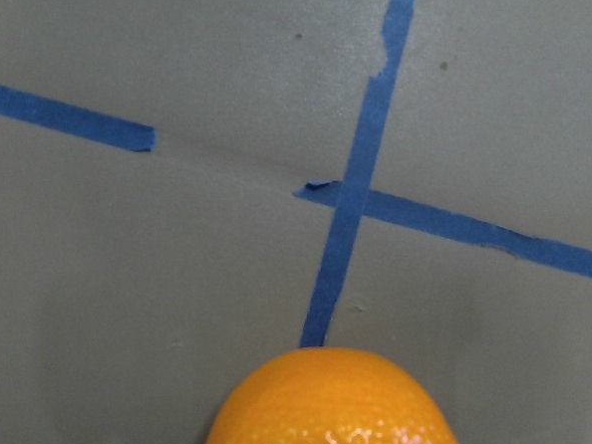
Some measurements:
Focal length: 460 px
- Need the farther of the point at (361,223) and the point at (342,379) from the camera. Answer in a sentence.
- Of the two, the point at (361,223) and the point at (342,379), the farther is the point at (361,223).
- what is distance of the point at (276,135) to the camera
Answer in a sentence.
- In camera coordinates, the point at (276,135) has a depth of 16 cm.
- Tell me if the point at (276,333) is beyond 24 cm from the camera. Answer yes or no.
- No
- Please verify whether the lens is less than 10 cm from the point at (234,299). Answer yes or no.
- No
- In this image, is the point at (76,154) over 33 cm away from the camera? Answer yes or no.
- No
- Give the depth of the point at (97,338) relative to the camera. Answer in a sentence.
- Looking through the camera, the point at (97,338) is about 15 cm away.
